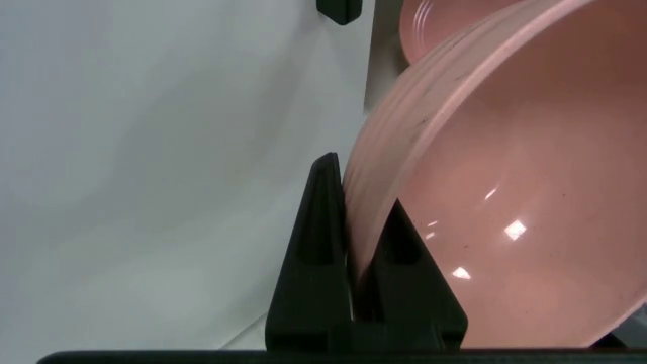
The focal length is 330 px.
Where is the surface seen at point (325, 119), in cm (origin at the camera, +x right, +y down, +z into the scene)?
(0.3, -5.0, 24.4)

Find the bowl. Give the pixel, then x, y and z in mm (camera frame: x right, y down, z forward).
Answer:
(515, 193), at (93, 3, 157)

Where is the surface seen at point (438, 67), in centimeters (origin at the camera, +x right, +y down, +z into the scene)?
(3.0, -3.1, 8.5)

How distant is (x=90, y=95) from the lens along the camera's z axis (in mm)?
130

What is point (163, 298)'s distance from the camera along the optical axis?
0.896ft

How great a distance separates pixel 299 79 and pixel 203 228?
0.127 meters

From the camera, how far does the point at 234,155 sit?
0.207 metres

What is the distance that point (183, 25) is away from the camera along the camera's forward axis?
0.134 m

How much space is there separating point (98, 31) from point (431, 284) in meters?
0.138

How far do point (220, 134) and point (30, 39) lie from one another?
91 mm

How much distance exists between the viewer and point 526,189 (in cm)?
15.5

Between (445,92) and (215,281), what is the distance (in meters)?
0.294

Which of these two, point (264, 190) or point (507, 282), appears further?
point (264, 190)

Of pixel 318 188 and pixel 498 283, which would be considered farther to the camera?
pixel 498 283

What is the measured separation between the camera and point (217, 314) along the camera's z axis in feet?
1.229

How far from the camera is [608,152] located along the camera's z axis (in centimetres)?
13.6

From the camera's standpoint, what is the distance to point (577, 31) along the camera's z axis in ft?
0.343

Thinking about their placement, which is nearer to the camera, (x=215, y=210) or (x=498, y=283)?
(x=498, y=283)
